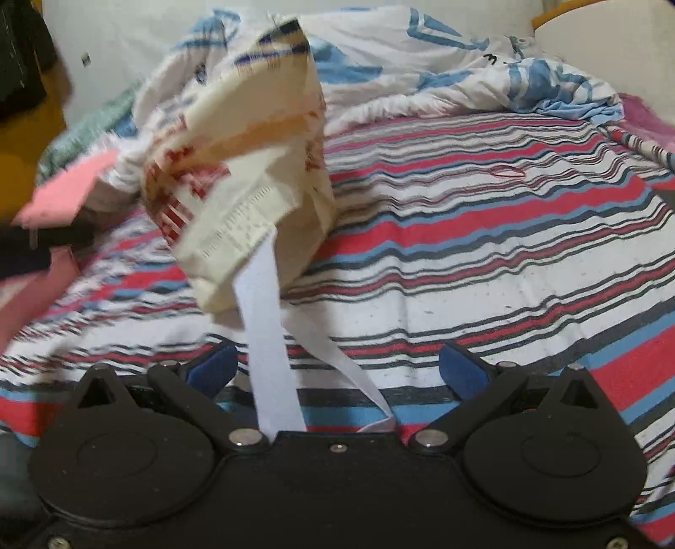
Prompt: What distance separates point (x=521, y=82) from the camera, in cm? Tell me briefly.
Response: The depth of point (x=521, y=82) is 44.6 centimeters.

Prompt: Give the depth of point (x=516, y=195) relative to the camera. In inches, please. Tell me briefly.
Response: Point (x=516, y=195) appears at a camera distance of 9.2 inches.

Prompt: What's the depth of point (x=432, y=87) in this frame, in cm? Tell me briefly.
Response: The distance from the camera to point (x=432, y=87) is 58.6 centimeters.

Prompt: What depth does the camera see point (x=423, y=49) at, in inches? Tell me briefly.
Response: Point (x=423, y=49) has a depth from the camera of 24.4 inches.

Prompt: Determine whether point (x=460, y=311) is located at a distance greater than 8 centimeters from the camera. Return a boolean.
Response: True

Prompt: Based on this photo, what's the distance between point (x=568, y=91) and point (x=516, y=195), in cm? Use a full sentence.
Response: Point (x=516, y=195) lies at a distance from point (x=568, y=91) of about 42.6 centimeters.

